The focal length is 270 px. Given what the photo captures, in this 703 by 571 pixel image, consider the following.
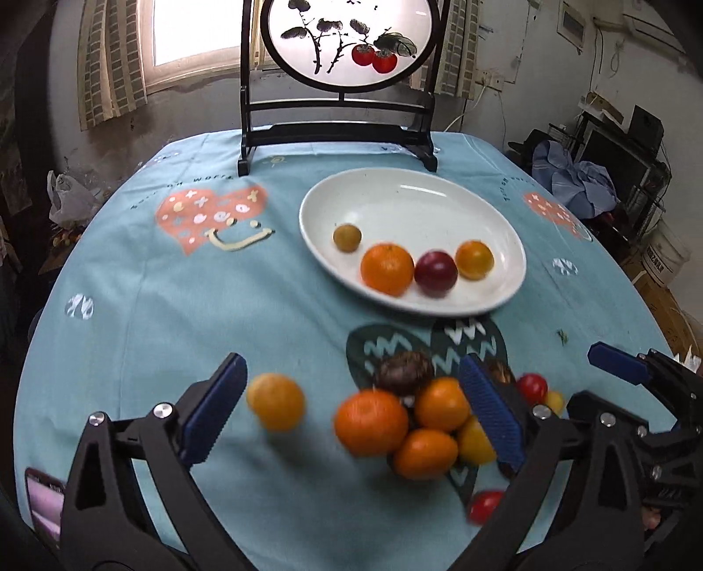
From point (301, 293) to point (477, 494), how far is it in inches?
8.60

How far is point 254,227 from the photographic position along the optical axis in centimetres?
29.1

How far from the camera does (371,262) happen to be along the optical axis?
0.715 feet

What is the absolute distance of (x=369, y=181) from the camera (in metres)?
0.358

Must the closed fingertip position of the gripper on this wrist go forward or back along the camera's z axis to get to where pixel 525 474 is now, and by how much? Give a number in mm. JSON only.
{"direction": "back", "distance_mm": 89}

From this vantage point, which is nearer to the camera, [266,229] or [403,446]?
[403,446]

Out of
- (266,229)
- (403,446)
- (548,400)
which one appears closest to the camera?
(403,446)

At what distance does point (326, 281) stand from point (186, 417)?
192 millimetres

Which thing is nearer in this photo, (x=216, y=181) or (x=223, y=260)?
(x=223, y=260)

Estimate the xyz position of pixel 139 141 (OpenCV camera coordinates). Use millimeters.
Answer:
(-912, -589, 777)

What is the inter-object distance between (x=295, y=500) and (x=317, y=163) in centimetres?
45.2

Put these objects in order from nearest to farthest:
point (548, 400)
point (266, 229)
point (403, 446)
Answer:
point (403, 446)
point (548, 400)
point (266, 229)

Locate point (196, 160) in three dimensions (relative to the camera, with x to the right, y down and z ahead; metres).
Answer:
(-0.302, -0.229, 0.427)

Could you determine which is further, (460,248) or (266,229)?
(266,229)

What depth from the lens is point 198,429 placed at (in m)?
0.064

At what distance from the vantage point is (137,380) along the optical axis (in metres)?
0.155

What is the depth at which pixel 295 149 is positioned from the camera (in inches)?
18.59

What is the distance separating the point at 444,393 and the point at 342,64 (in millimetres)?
493

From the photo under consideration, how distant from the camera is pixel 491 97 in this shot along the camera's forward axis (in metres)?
0.953

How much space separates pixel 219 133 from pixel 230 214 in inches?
15.86

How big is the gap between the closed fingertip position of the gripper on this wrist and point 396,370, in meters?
0.053

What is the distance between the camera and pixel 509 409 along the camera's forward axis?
0.068m

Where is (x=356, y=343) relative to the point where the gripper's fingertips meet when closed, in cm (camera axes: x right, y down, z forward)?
(0.4, 1.6, 7.7)

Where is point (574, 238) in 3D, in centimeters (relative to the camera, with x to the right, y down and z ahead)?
(39.3, -7.0, 35.1)

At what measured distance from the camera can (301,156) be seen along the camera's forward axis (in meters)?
0.445

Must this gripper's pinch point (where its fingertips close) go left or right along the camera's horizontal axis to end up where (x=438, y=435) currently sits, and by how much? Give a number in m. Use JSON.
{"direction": "right", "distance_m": 0.053}

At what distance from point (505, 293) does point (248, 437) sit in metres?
0.241
